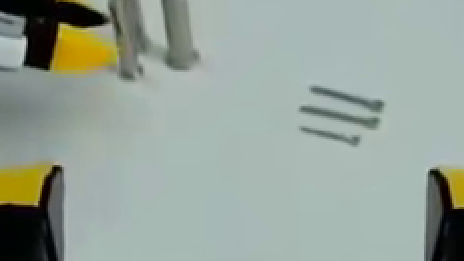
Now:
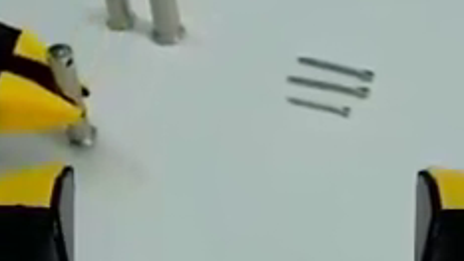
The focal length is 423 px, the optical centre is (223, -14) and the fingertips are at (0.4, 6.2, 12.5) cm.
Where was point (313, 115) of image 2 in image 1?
[324, 144]
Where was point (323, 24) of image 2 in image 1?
[334, 49]
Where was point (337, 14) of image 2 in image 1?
[349, 42]
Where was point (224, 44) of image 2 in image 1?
[235, 68]
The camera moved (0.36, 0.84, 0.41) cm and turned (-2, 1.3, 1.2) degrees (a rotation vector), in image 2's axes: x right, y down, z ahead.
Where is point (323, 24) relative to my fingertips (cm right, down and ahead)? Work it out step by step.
Match in image 1: (334, 49)
Lens distortion: small
Corrected for the turn = (334, 49) rotated by (2, -1.3, -1.2) degrees = (324, 31)
Parallax in y = 31 - 24 = 7 px, too small to triangulate
Depth by eye ≈ 31.7 cm
Right of the camera = (x - centre x) × depth / focal length = (323 - 223) × 31.7 / 423 = 7.5 cm
Down from the camera = (y - centre y) × depth / focal length = (24 - (-14)) × 31.7 / 423 = 2.8 cm
From the fingertips = (right, down, depth) - fingertips = (7.5, 2.8, 31.7) - (0.4, 6.2, 12.5) = (7.1, -3.4, 19.2) cm
If I closed now, would that point be between the fingertips? no
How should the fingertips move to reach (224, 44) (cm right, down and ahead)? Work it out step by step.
Match in image 1: (235, 68)
Lens distortion: small
Corrected for the turn = (235, 68) rotated by (2, -1.3, -1.2) degrees = (227, 53)
Parallax in y = 53 - 44 = 9 px, too small to triangulate
Depth by eye ≈ 30.4 cm
Right of the camera = (x - centre x) × depth / focal length = (224 - 223) × 30.4 / 423 = 0.1 cm
Down from the camera = (y - centre y) × depth / focal length = (44 - (-14)) × 30.4 / 423 = 4.2 cm
From the fingertips = (right, down, depth) - fingertips = (0.1, 4.2, 30.4) - (0.4, 6.2, 12.5) = (-0.3, -2.0, 17.9) cm
If I closed now, would that point be between the fingertips? no
